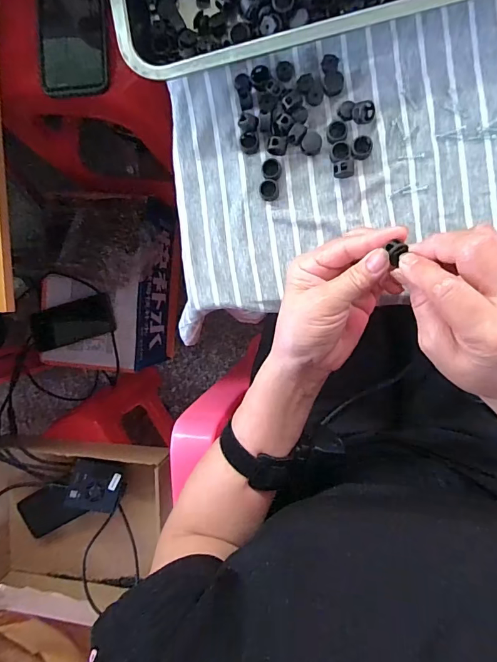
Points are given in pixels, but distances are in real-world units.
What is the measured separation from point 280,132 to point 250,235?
88 mm

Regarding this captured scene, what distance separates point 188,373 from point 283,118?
0.687m

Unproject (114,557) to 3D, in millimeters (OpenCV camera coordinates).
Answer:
(-236, 399, 706)

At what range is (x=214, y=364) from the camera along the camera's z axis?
0.942m

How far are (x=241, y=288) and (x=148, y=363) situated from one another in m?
0.482

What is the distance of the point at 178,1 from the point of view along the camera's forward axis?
0.354m

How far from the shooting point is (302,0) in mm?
326

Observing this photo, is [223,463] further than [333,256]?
Yes

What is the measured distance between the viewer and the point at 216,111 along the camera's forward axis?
14.21 inches

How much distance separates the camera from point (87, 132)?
2.664 ft

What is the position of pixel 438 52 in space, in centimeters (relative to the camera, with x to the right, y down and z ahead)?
(15.3, -22.5, 33.2)

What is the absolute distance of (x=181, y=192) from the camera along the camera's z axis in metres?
0.372

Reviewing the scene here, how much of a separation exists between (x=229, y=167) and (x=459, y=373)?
25.2cm

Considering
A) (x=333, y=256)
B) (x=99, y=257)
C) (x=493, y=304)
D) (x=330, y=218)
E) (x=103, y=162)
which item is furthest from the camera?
(x=103, y=162)

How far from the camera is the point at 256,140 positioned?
1.162 ft

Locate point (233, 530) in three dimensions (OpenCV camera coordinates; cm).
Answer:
(-1.3, 17.2, 34.7)

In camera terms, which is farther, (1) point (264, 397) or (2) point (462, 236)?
(1) point (264, 397)

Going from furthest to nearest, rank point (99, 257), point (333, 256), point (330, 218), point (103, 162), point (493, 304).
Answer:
point (103, 162)
point (99, 257)
point (330, 218)
point (333, 256)
point (493, 304)

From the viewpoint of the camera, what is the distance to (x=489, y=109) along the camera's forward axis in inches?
12.97

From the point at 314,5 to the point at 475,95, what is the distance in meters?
0.148

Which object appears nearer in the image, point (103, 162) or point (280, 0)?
point (280, 0)

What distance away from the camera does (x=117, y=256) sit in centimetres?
71.3

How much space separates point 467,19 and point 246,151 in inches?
7.88
